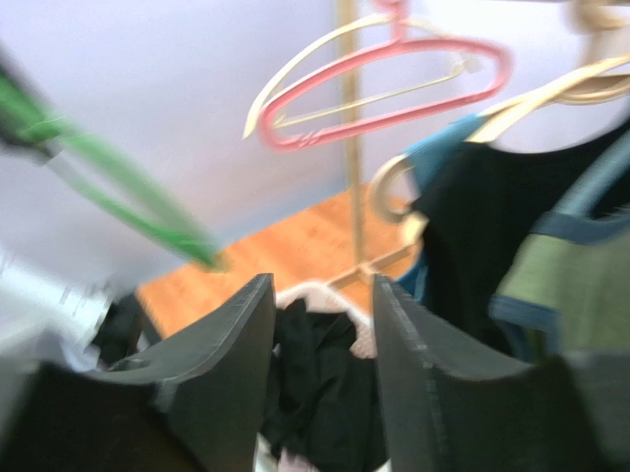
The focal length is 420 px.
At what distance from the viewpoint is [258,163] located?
107.9 cm

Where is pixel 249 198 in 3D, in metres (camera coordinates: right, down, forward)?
(-0.169, -0.096, 1.103)

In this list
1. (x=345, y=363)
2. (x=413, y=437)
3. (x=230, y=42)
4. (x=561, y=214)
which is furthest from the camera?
(x=230, y=42)

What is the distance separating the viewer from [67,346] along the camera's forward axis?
2.756 feet

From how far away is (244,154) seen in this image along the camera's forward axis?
1045mm

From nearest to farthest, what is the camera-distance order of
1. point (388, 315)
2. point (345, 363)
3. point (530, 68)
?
point (388, 315) < point (345, 363) < point (530, 68)

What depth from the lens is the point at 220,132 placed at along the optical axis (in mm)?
988

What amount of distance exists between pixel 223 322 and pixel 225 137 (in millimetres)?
955

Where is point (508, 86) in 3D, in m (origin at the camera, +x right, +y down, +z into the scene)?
(0.370, -0.287, 0.797)

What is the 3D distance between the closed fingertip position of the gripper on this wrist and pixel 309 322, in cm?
48.6

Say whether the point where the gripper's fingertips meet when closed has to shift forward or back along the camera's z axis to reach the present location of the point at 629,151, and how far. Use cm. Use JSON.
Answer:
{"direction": "forward", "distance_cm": 11.7}

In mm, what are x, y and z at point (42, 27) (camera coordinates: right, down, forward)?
(-472, -363, 734)

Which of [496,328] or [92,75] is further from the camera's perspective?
[92,75]

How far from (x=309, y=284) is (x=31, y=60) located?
63.2cm

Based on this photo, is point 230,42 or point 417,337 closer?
point 417,337

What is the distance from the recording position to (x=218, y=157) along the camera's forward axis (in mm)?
1013

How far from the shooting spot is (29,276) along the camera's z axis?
2.052 feet

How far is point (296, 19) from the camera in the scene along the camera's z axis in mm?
975

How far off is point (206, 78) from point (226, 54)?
0.224ft

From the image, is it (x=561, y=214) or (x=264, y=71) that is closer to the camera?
(x=561, y=214)

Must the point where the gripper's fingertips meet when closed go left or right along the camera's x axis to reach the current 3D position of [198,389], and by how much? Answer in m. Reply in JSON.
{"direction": "left", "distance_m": 0.019}

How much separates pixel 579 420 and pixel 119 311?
2.463 ft

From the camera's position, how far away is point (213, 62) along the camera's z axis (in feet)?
2.997

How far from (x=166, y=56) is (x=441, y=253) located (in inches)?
28.81

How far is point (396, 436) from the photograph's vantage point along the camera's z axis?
0.092 meters

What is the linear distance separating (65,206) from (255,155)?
0.434m

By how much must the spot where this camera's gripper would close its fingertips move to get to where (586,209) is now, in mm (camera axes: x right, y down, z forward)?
(172, -34, 116)
